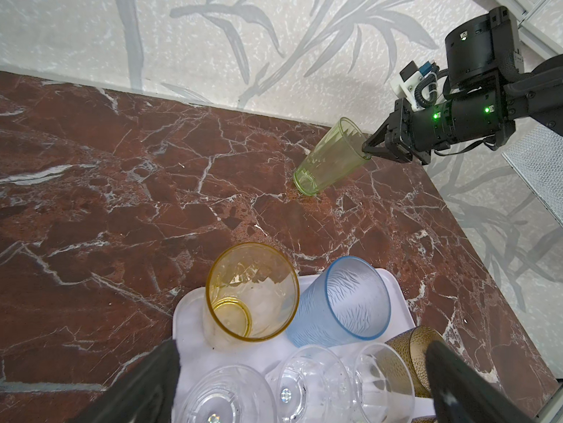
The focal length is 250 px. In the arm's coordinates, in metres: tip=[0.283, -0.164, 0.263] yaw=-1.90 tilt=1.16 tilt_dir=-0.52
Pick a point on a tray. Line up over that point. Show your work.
Tray: at (264, 354)
Spot straight below the gripper: (211, 399)
Error right in the image ~ 0.057 m
Error up in the image ~ 0.046 m
Image right, in the arm's axes = (cos(yaw), sin(yaw)) = (cos(-1.90), sin(-1.90)) = (-0.323, -0.946)
Image up, in the arm's axes = (-sin(yaw), cos(yaw)) = (0.946, -0.323)
Move = error right * image right + error up * image up = 0.057 * (-0.323, -0.946) + 0.046 * (0.946, -0.323) = (0.025, -0.069) m
Target = tip + move = (0.283, -0.164) + (0.025, -0.069) = (0.308, -0.233) m
Length of the move = sqrt(0.025**2 + (-0.069)**2) = 0.073 m
Lined up before the move (within 0.02 m)? 0.073 >= 0.02, so no
